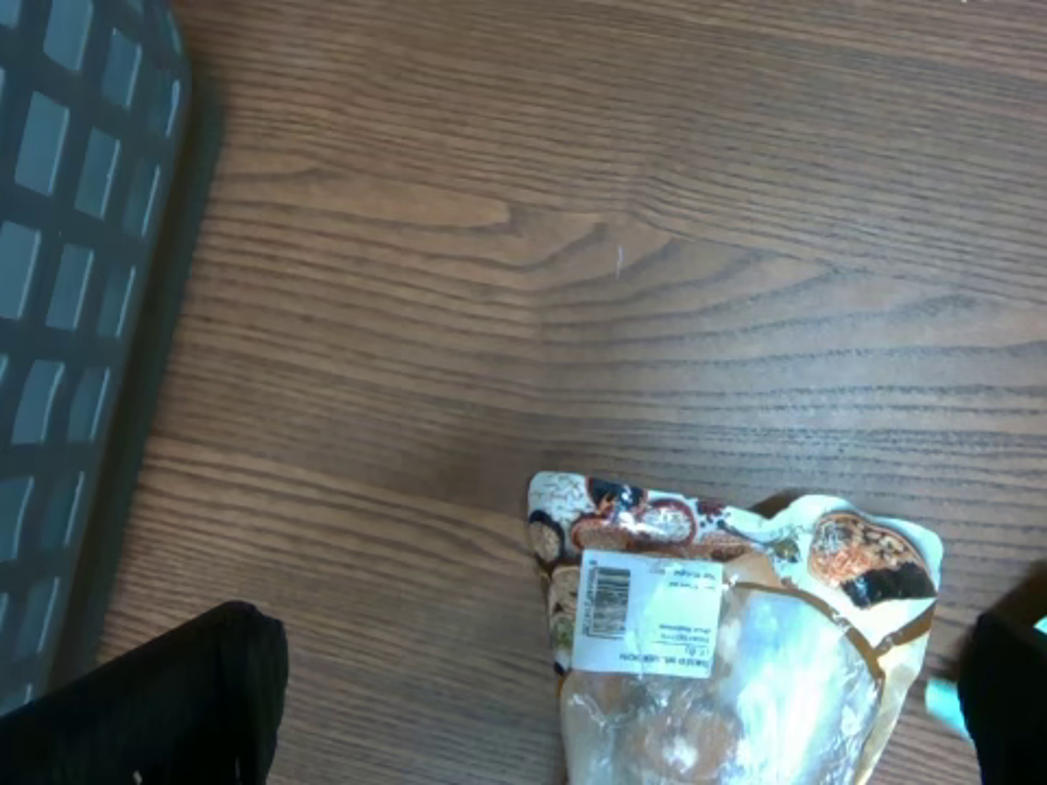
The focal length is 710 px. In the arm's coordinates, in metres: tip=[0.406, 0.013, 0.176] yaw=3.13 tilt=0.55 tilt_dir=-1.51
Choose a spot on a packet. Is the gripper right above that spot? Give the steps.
Packet: at (738, 620)
Going straight down, the gripper lands at: (628, 530)
Offset right in the picture ≈ 0.038 m
Offset up in the picture ≈ -0.031 m
Picture right, in the arm's axes = (cos(yaw), sin(yaw)) = (cos(3.13), sin(3.13)) = (-1.000, 0.012)
Picture up, in the arm's axes = (-sin(yaw), cos(yaw)) = (-0.012, -1.000)
Move = offset right × picture right + offset up × picture up = 0.038 × (-1.000, 0.012) + (-0.031) × (-0.012, -1.000) = (-0.038, 0.031) m
New position = tip + move = (0.406, 0.013) + (-0.038, 0.031) = (0.368, 0.044) m
Length of the move = √((-0.038)² + 0.031²) = 0.049 m
Lined up (within 0.02 m)? 0.049 ≥ 0.02, so no
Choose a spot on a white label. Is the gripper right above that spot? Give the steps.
White label: at (646, 598)
Going straight down, the gripper lands at: (628, 530)
Offset right in the picture ≈ 0.006 m
Offset up in the picture ≈ -0.022 m
Picture right, in the arm's axes = (cos(yaw), sin(yaw)) = (cos(3.13), sin(3.13)) = (-1.000, 0.012)
Picture up, in the arm's axes = (-sin(yaw), cos(yaw)) = (-0.012, -1.000)
Move = offset right × picture right + offset up × picture up = 0.006 × (-1.000, 0.012) + (-0.022) × (-0.012, -1.000) = (-0.006, 0.022) m
New position = tip + move = (0.406, 0.013) + (-0.006, 0.022) = (0.400, 0.035) m
Length of the move = √((-0.006)² + 0.022²) = 0.023 m
Lined up (within 0.02 m)? 0.023 ≥ 0.02, so no
